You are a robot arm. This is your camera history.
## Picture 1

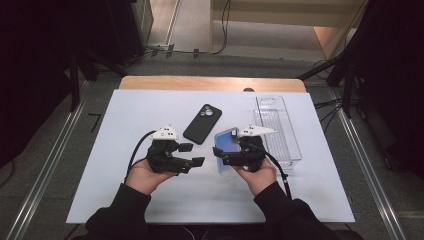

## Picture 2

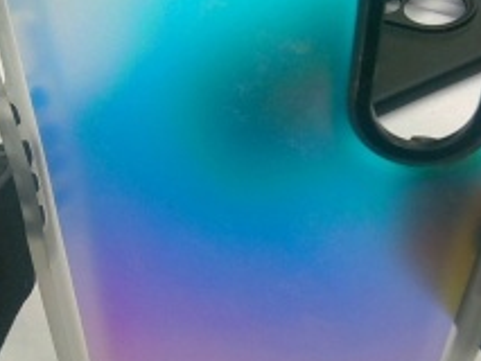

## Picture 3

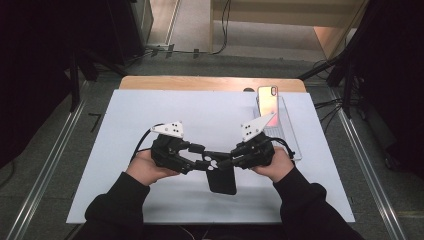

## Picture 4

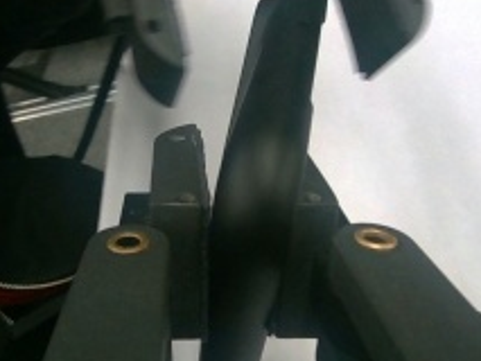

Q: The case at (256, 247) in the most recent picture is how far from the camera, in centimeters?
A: roughly 7.7cm
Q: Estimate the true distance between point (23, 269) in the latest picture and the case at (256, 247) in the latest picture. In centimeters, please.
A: roughly 26.4cm
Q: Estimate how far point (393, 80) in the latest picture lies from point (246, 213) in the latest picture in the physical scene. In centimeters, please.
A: roughly 26.8cm
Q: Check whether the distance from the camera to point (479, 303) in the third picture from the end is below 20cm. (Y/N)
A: Y
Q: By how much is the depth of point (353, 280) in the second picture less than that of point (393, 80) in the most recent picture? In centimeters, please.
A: 23.9cm
